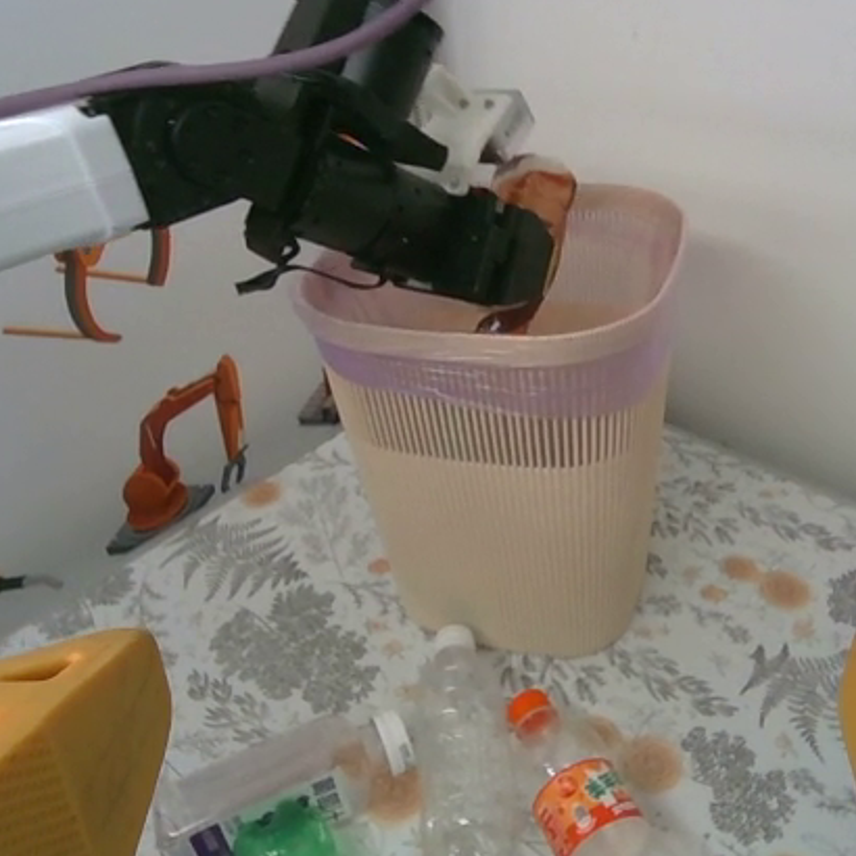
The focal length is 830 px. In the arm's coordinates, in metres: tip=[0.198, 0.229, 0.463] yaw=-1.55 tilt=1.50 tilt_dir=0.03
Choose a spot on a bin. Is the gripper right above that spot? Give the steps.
Bin: at (504, 449)
Going straight down, the gripper lands: below the image
Gap right in the image ~ -0.020 m
Gap up in the image ~ 0.355 m
Image right, in the arm's axes = (cos(yaw), sin(yaw)) = (cos(-1.55), sin(-1.55)) = (0.021, -1.000)
Image up, in the arm's axes = (-sin(yaw), cos(yaw)) = (1.000, 0.021)
Move = gap right * image right + gap up * image up = -0.020 * (0.021, -1.000) + 0.355 * (1.000, 0.021) = (0.355, 0.027) m
Target = tip + move = (0.198, 0.229) + (0.355, 0.027) = (0.553, 0.256) m
Length of the move = sqrt(0.355**2 + 0.027**2) = 0.356 m
Lined up (within 0.02 m)? 0.356 >= 0.02, so no
